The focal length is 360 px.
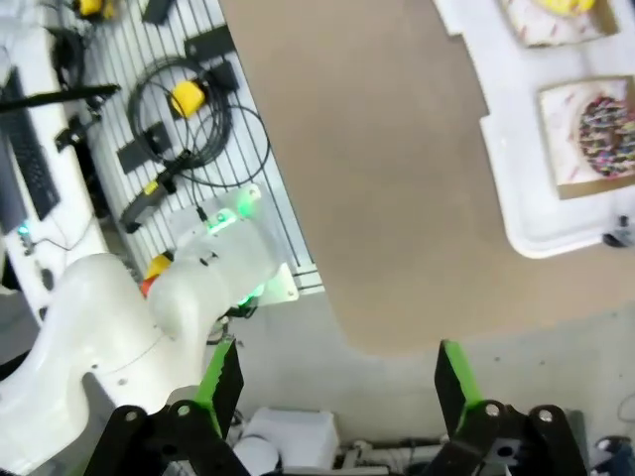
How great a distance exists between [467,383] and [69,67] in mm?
964

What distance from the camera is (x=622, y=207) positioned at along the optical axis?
0.334 m

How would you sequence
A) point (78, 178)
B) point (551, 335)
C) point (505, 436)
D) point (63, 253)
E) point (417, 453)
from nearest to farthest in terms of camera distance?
point (505, 436) < point (78, 178) < point (63, 253) < point (551, 335) < point (417, 453)

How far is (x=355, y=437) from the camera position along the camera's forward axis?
194.0 cm

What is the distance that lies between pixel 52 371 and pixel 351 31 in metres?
0.511

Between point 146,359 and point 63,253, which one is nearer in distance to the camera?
point 146,359

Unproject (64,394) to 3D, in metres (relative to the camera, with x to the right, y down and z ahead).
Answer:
(-0.270, 0.158, 0.292)

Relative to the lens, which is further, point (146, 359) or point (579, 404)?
point (579, 404)

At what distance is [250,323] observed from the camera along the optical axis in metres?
1.819

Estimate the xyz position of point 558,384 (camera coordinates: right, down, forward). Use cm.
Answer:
(125.1, 71.9, 148.5)

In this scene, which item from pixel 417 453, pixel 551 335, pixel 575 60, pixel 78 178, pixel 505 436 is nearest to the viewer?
pixel 505 436

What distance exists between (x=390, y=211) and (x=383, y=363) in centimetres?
141.3

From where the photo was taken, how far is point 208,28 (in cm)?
55.8

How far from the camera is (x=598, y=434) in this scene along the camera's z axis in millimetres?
1536

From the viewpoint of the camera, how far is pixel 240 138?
2.041ft

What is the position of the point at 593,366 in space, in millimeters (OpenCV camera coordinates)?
(1426, 621, 1394)

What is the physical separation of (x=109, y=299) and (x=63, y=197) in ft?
1.878

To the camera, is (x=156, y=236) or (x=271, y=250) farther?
(x=156, y=236)

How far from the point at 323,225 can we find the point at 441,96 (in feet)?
0.733

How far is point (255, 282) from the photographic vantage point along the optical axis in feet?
2.052

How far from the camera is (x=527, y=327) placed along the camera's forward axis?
44.6cm

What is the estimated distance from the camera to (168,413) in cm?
9.5

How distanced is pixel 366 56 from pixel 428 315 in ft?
1.155
